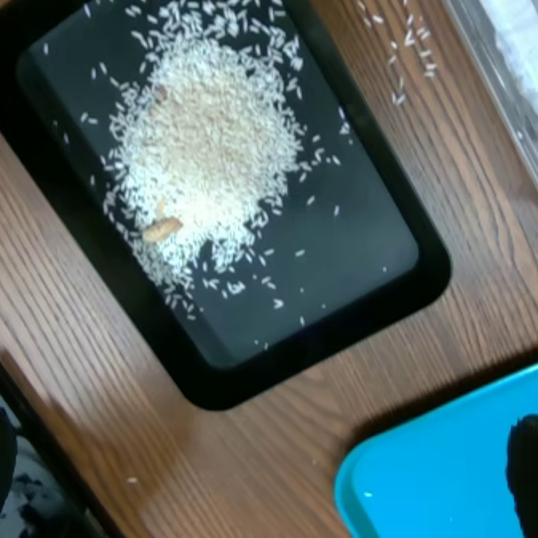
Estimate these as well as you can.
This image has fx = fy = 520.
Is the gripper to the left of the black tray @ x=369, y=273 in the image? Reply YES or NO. YES
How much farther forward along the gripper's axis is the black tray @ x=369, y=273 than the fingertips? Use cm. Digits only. 23.5
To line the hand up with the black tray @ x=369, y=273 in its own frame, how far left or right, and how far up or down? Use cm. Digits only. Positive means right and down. 7.0, 9.3
